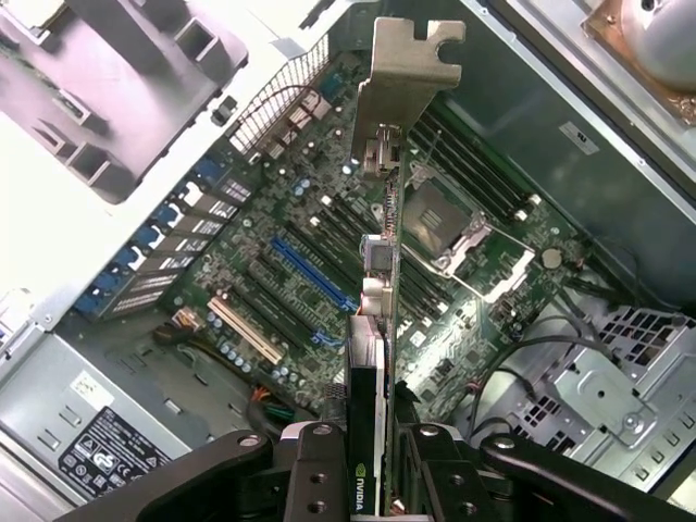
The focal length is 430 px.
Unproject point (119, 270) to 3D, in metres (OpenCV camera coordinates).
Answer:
(-0.159, 0.003, 0.297)

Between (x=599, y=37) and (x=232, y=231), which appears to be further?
(x=599, y=37)

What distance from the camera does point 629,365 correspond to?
0.363 meters

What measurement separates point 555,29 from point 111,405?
0.521 meters

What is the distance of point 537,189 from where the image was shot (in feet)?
1.355

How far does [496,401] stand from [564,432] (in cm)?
7.6

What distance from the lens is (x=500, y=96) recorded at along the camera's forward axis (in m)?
0.331

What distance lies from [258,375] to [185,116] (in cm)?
26.3

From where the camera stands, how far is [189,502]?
8.6cm

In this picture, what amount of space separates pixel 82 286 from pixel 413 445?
240 millimetres

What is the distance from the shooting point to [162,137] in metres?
0.420

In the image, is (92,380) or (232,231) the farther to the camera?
(232,231)

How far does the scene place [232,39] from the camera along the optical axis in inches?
16.54

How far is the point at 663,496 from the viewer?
1.141ft

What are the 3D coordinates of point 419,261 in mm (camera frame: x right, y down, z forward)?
(69, -4, 414)

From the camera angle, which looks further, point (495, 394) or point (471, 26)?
point (495, 394)

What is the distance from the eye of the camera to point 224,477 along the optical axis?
92 mm

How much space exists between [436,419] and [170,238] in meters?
0.296

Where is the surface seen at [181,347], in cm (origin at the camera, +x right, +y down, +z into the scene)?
(-14.6, 7.2, 37.5)

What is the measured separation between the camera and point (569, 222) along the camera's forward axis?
1.371 feet

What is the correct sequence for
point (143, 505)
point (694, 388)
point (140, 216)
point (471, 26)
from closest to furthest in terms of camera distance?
point (143, 505)
point (140, 216)
point (471, 26)
point (694, 388)

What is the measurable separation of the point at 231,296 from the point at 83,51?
281 millimetres

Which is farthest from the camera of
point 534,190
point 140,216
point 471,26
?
point 534,190
